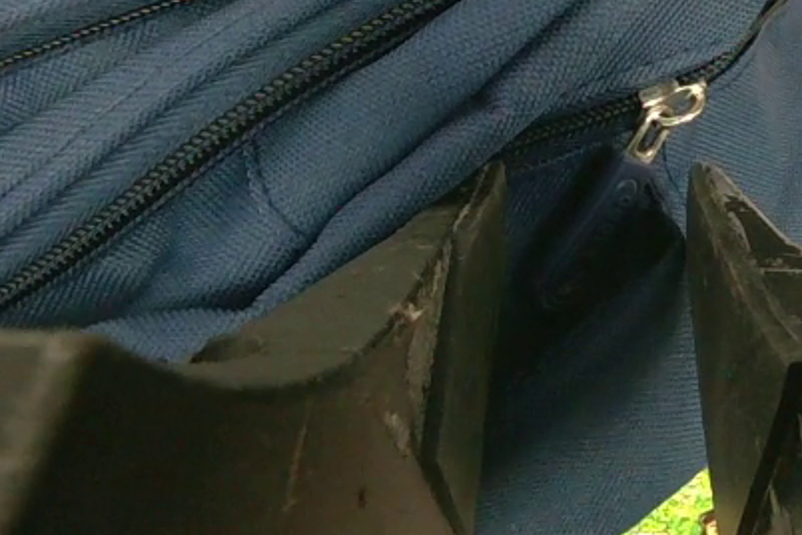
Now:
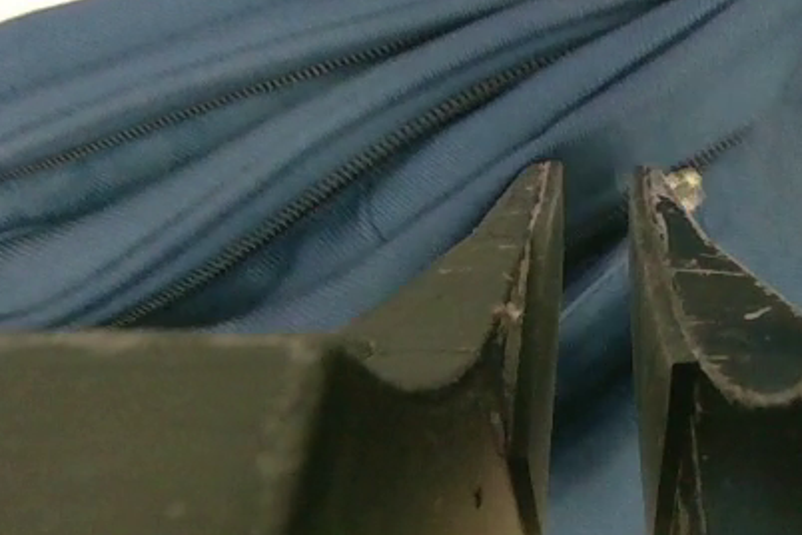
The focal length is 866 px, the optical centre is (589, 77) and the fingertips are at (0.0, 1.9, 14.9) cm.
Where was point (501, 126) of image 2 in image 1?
[426, 65]
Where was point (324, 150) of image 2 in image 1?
[190, 103]
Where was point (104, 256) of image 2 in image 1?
out of view
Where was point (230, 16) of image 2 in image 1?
out of view
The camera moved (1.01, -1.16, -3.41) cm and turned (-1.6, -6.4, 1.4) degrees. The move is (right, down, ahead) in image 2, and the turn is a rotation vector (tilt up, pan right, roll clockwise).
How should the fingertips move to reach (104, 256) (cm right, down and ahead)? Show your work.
In image 1: out of view, so can't triangulate
Estimated depth ≈ 17.0 cm
Right of the camera = (x − centre x) × depth / focal length = (104 − 589) × 17.0 / 866 = -9.5 cm
Down from the camera = (y − centre y) × depth / focal length = (256 − 77) × 17.0 / 866 = 3.5 cm
From the fingertips = (right, down, depth) − fingertips = (-9.5, 3.5, 17.0) − (0.0, 1.9, 14.9) = (-9.5, 1.6, 2.1) cm
Would closing now pinch that exact spot? no
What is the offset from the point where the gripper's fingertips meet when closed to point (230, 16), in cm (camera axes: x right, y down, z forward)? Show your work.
In image 1: out of view, so can't triangulate
Estimated depth ≈ 17.8 cm
Right of the camera = (x − centre x) × depth / focal length = (230 − 589) × 17.8 / 866 = -7.4 cm
Down from the camera = (y − centre y) × depth / focal length = (16 − 77) × 17.8 / 866 = -1.3 cm
From the fingertips = (right, down, depth) − fingertips = (-7.4, -1.3, 17.8) − (0.0, 1.9, 14.9) = (-7.4, -3.2, 2.9) cm
Would closing now pinch that exact spot? no
